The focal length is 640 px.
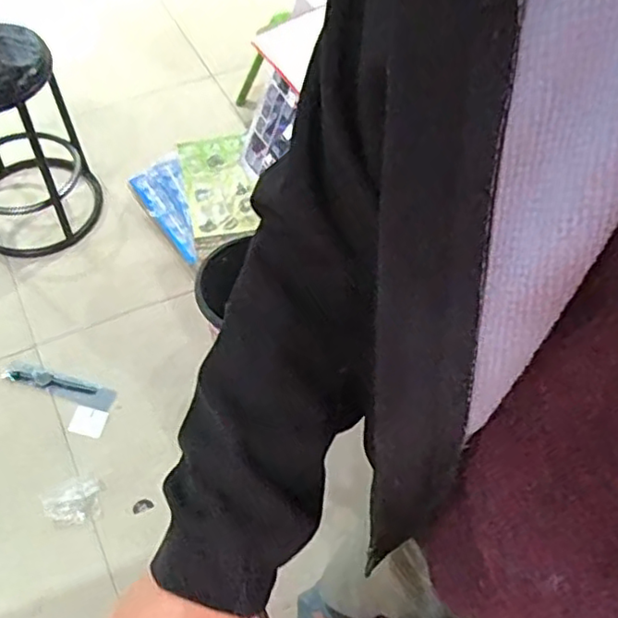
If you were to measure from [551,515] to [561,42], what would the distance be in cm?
14.3

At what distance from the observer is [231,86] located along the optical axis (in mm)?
2185

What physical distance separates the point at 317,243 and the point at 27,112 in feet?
5.474

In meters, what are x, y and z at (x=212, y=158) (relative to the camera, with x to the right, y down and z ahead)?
(-0.287, -0.430, 1.910)

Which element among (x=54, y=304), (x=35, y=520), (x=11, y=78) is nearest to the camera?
(x=35, y=520)

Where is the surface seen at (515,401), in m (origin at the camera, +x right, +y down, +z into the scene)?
(0.068, 0.032, 0.227)

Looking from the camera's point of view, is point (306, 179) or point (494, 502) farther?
point (306, 179)

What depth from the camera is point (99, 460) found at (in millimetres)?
1324

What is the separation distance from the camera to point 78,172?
5.777 feet

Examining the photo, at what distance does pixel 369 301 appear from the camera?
0.361m

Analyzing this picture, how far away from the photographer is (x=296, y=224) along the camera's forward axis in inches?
14.24

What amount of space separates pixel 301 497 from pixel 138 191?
1.671 metres

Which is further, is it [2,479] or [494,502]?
[2,479]

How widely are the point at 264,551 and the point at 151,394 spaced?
1160mm

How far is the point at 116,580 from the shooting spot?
3.877ft

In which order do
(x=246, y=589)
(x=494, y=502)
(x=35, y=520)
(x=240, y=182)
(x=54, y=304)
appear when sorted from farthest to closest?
(x=240, y=182)
(x=54, y=304)
(x=35, y=520)
(x=246, y=589)
(x=494, y=502)

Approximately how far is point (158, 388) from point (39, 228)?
607 millimetres

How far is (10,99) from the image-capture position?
140.9cm

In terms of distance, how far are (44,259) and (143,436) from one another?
0.630 metres

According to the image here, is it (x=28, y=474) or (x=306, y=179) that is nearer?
(x=306, y=179)

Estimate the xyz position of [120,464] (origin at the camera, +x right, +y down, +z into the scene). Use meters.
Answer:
(-0.406, 0.332, 1.314)

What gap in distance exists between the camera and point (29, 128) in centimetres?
179.2

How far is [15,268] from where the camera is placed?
5.483 ft
